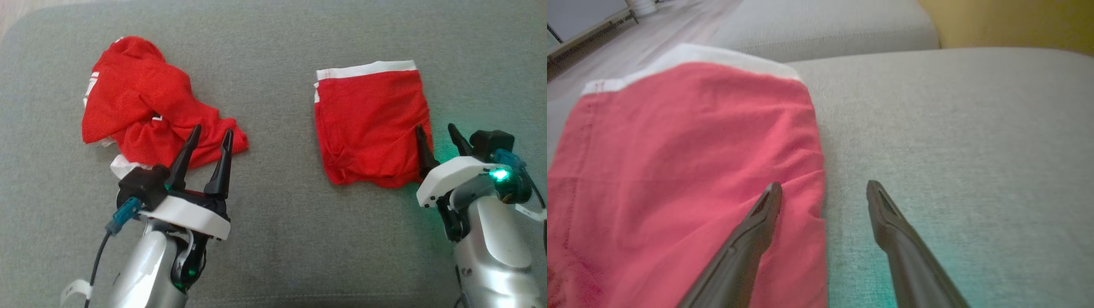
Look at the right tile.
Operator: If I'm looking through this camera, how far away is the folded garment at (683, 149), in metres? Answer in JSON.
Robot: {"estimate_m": 0.11}
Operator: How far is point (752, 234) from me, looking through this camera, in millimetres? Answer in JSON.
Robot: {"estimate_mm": 77}
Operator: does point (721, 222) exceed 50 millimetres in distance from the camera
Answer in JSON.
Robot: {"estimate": true}
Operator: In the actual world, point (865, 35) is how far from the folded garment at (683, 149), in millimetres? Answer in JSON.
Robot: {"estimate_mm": 460}
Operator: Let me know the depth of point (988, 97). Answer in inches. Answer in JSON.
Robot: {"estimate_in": 7}
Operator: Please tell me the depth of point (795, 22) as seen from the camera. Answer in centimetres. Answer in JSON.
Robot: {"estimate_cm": 46}
